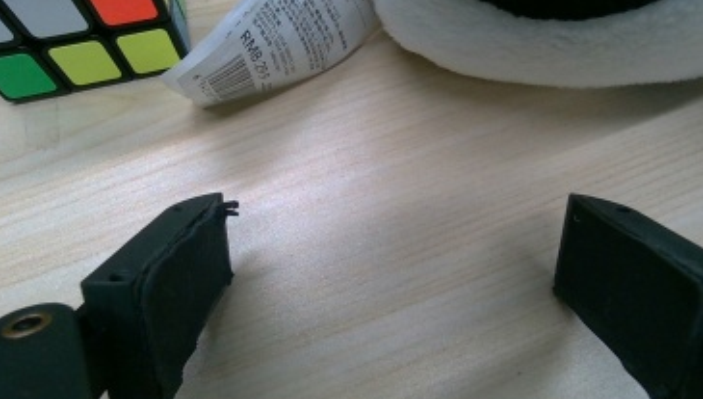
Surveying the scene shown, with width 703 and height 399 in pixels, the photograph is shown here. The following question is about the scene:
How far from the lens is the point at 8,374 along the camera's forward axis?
0.050 m

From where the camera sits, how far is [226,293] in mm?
104

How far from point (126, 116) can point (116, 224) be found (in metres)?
0.037

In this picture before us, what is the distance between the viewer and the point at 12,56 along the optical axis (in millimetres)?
118

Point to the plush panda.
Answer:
[572,24]

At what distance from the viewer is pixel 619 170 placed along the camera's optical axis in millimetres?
119

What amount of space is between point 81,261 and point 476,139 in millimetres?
114

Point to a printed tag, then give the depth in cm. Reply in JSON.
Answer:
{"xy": [276, 27], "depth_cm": 11.3}

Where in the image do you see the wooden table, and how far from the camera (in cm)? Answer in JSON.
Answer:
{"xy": [382, 205], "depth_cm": 11.5}

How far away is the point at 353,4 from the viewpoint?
0.415 feet

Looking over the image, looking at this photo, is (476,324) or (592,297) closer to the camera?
(592,297)

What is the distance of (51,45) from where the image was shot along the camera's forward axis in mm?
118

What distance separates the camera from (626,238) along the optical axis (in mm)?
71

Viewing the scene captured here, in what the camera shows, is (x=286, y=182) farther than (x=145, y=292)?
Yes

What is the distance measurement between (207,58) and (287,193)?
0.041 m

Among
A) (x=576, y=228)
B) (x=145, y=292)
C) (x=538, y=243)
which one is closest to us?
(x=145, y=292)

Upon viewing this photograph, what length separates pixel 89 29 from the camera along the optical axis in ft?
0.385

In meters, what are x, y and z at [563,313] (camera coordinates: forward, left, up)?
(0.101, -0.052, -0.028)

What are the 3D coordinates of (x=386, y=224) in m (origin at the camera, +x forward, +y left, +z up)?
(0.112, -0.009, -0.007)

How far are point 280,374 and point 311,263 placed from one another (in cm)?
2.7
